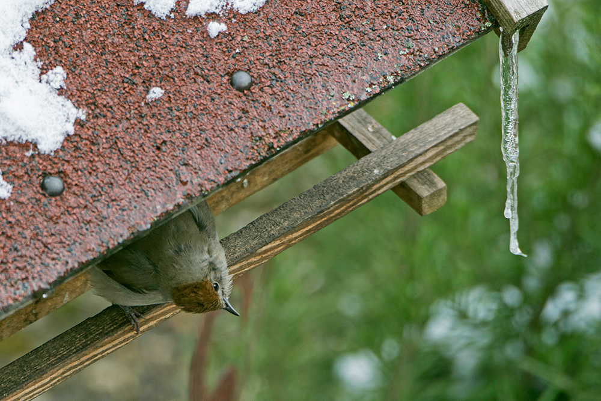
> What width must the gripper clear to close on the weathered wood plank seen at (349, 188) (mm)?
21
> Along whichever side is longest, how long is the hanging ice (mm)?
114
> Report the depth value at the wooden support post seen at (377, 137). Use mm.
548
